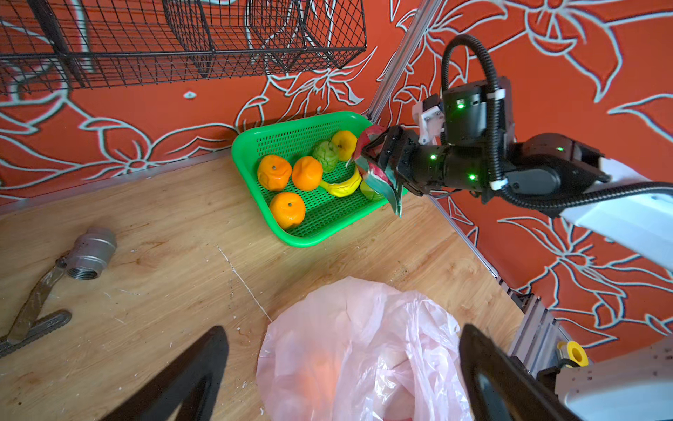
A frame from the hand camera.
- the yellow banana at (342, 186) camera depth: 22.9 inches
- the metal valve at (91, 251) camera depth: 13.4 inches
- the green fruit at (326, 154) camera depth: 22.5 inches
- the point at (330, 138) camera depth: 25.8 inches
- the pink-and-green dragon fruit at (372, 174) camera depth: 16.2 inches
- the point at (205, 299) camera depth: 15.7 inches
